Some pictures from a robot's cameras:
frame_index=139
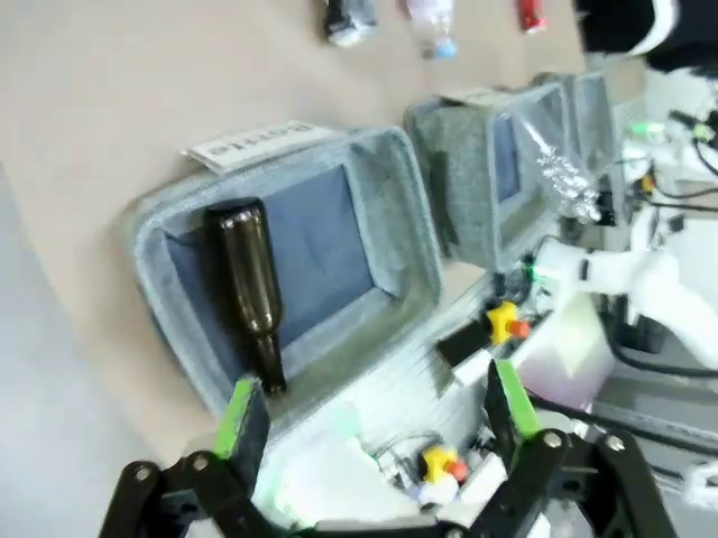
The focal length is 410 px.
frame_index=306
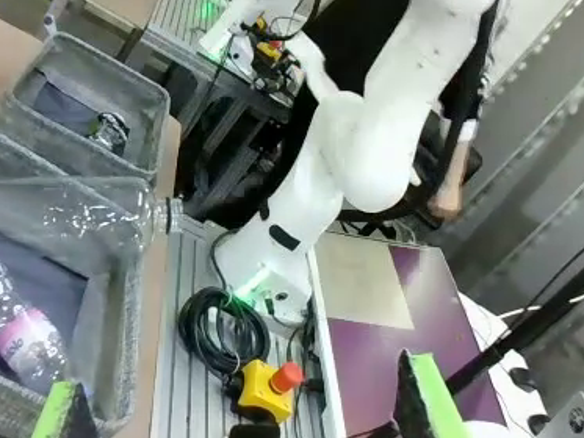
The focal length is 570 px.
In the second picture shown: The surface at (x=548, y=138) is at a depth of 286.1 cm.
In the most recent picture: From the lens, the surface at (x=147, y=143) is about 84.5 cm away.
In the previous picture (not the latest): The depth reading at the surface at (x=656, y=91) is 209.2 cm.
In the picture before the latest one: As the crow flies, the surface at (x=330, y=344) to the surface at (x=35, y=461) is 34.0 cm.
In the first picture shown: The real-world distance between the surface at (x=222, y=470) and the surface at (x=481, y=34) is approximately 69.2 cm.
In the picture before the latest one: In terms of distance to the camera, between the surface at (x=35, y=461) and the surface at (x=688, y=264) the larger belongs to the surface at (x=688, y=264).
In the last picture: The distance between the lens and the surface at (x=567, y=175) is 268.3 cm.
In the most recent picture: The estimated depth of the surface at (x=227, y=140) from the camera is 222.6 cm.
